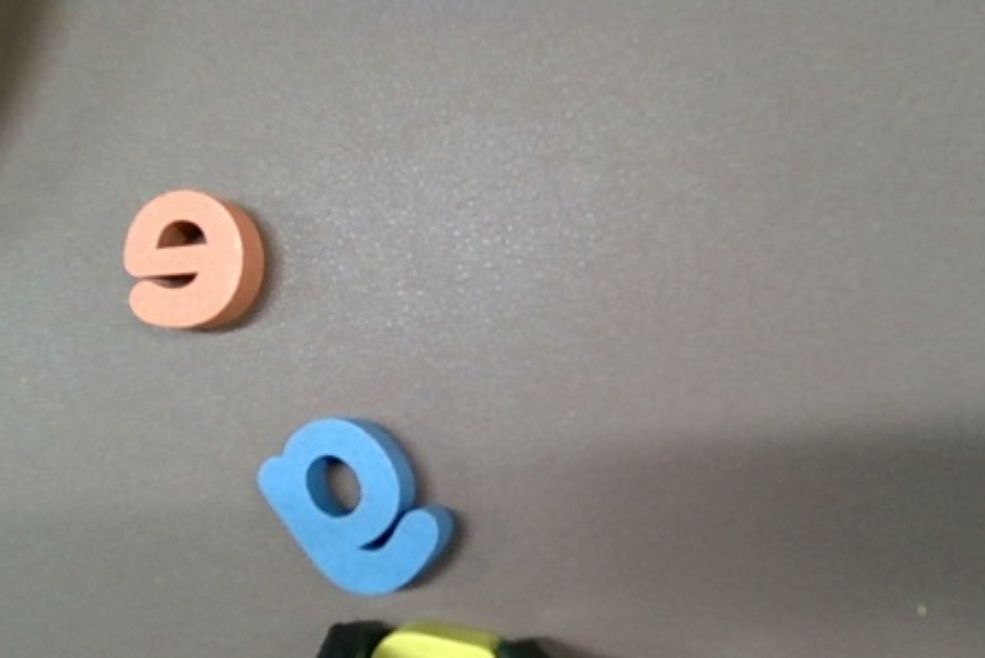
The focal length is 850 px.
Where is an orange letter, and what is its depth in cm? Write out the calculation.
Position in the image: (192, 243)
Opposite edges: (124, 258), (262, 258)
Size in the image = 262 - 124 = 138 px
True size ≈ 2.7 cm
Depth = focal length × true size / size in the image = 850 × 2.7 / 138 = 16.6 cm
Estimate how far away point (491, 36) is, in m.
0.15
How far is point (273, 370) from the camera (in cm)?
16.3
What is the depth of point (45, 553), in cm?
17.6
